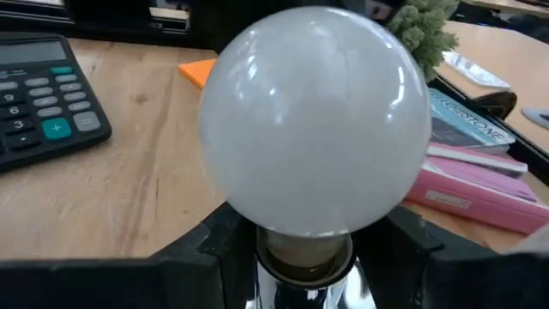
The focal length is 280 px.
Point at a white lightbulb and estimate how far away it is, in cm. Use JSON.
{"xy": [315, 118], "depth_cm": 5.5}
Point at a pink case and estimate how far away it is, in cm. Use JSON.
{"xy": [460, 188], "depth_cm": 23.1}
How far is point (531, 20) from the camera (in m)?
2.322
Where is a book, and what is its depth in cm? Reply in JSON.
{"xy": [461, 130], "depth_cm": 34.6}
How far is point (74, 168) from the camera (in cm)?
21.7
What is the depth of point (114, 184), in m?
0.213
